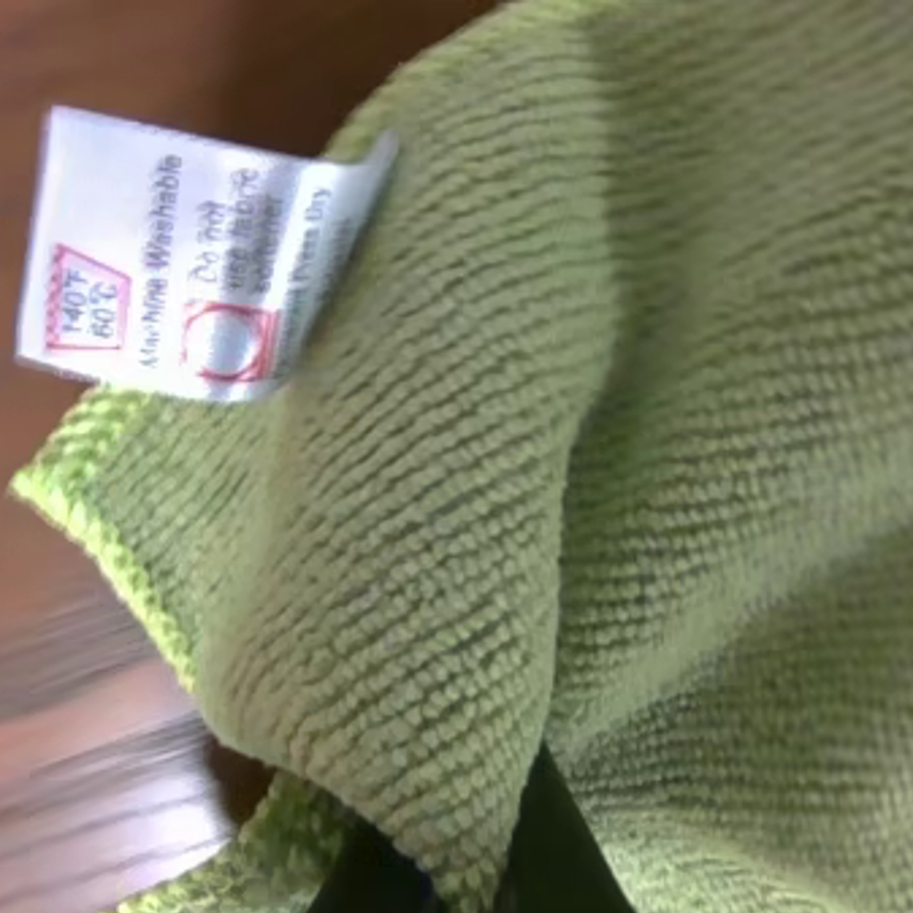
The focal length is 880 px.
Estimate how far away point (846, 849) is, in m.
0.102
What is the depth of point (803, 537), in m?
0.097
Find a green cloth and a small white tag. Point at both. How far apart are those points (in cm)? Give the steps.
Green cloth: pixel (773, 478), depth ≈ 9.3 cm
Small white tag: pixel (196, 228), depth ≈ 9.0 cm
Gap in the image plane ≈ 6.5 cm
Depth gap = 9.3 - 9.0 = 0.3 cm
Total distance = sqrt(gap in the image plane^2 + depth gap^2) = sqrt(6.5^2 + 0.3^2) = 6.5 cm
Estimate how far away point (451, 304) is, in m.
0.083
